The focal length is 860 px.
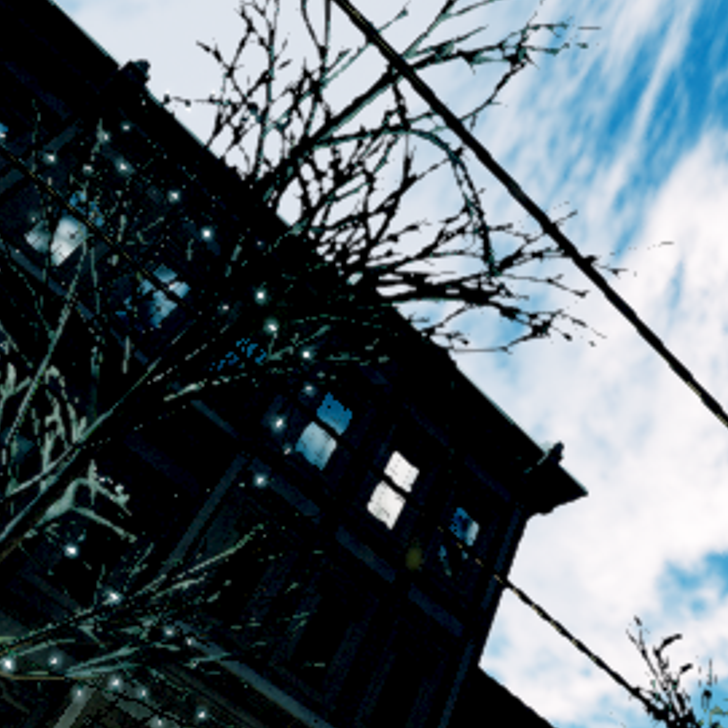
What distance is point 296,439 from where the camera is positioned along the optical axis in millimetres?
14070

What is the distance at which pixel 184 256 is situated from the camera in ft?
47.5

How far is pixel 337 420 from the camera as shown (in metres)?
14.8

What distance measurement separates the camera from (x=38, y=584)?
1121 centimetres

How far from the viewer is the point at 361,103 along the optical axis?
7136 mm

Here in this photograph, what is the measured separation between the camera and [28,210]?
13354 millimetres

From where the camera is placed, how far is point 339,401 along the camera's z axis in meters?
14.9

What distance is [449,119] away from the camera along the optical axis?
2.19 meters
